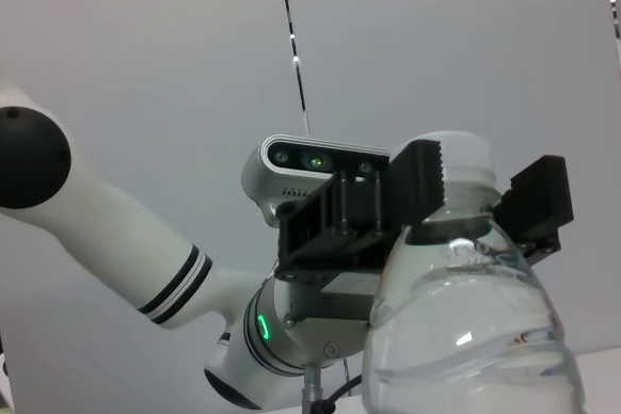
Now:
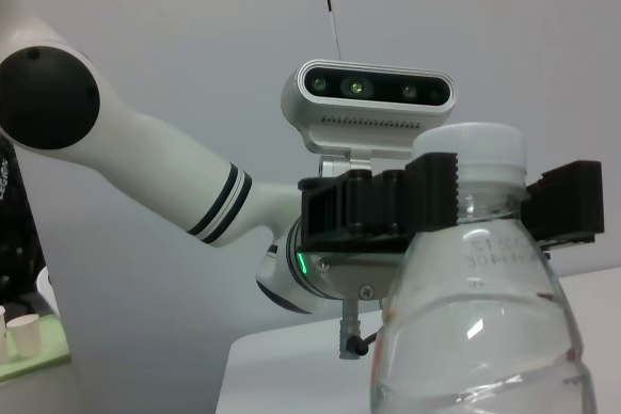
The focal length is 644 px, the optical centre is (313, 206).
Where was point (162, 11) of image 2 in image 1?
[137, 95]
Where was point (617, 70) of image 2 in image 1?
[571, 160]
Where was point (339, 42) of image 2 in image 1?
[308, 128]
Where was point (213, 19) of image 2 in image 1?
[187, 104]
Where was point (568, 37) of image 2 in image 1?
[524, 129]
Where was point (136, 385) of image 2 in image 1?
out of view
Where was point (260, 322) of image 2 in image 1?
[223, 410]
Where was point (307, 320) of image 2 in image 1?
[272, 408]
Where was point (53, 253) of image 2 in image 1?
[10, 335]
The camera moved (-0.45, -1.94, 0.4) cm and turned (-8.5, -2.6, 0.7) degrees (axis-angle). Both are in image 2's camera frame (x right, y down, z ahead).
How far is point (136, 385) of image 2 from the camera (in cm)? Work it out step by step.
Same point in image 1: out of view, so can't triangulate
Depth by eye ~ 86.6 cm
